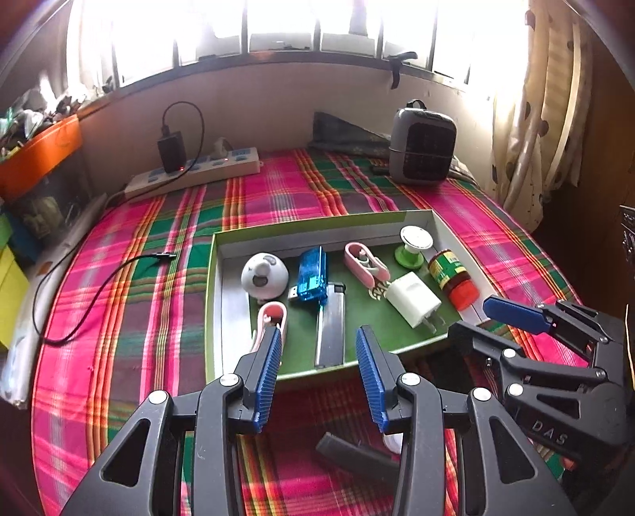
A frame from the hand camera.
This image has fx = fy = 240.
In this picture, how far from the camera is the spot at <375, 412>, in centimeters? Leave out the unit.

7.4

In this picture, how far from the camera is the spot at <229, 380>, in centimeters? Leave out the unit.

7.6

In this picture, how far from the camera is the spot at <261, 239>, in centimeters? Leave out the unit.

23.4

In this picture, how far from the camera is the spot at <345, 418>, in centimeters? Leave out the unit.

14.5

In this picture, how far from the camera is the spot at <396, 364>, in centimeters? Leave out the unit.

8.6

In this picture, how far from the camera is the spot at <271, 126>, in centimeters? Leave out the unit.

42.8

